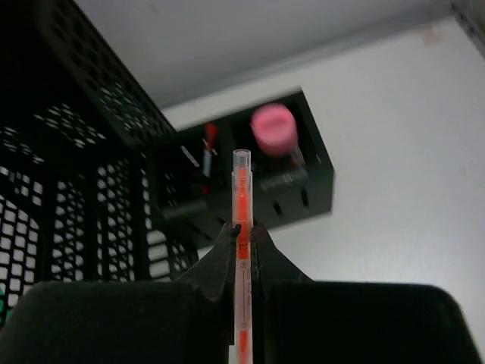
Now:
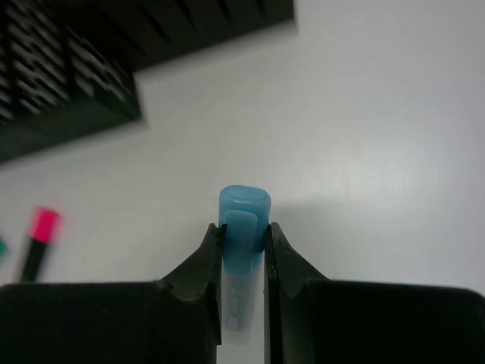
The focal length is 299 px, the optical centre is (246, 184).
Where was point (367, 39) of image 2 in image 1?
[396, 238]
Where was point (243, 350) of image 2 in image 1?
out of view
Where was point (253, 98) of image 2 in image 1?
hidden
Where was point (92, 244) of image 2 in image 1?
out of view
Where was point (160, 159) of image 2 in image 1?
hidden
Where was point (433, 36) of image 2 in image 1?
[450, 237]
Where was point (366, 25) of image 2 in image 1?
[394, 226]
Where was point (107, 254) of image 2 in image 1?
out of view
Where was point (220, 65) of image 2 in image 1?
hidden
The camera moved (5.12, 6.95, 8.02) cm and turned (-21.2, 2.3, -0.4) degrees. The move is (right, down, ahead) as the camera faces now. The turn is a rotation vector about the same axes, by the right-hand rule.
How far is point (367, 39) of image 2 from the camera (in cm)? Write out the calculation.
Match in image 1: (396, 238)
Lens distortion: small
Without the rotation = (396, 238) rotated by (21.2, -2.3, 0.4) degrees = (381, 127)
Shift in y = 127 - 39 = 88 px
Pixels from centre = 127 - 184 = -57 px
Depth = (focal length * move down - pixels from centre * move ahead) / shift = (299 * 6.95 - (-57) * 8.02) / 88 = (2078.05 - (-457.14)) / 88 = 2535.19 / 88 = 28.8 cm
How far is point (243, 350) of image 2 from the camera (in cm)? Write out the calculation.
Match in image 1: out of view, so can't triangulate
Depth ~ 29.2 cm
